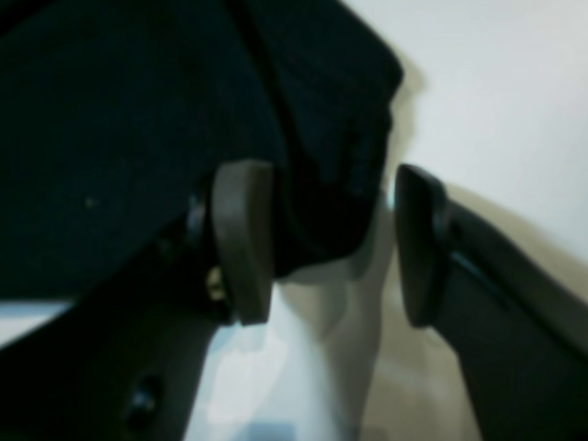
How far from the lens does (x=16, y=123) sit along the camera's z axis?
0.138m

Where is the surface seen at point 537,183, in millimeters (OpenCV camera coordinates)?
(79, -12, 116)

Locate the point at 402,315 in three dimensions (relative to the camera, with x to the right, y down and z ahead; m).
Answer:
(0.035, 0.031, 0.120)

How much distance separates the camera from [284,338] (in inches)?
4.81

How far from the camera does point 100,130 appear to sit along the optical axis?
13.5cm

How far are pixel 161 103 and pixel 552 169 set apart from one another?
130 mm

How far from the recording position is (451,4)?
11.8cm

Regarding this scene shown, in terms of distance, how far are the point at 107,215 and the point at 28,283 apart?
3.3 centimetres

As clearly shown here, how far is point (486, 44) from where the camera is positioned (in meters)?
0.117

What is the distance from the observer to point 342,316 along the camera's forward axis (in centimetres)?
12.1

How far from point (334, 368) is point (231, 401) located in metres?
0.034

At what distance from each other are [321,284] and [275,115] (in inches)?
2.16

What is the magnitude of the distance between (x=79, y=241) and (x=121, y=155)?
0.031m

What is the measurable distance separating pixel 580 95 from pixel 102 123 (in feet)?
0.520

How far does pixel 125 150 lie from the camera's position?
13.4 centimetres

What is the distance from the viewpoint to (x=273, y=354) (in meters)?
0.122

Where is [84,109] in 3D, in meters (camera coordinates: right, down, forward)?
(-0.070, -0.037, 0.136)

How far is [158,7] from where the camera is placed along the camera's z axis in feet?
0.434
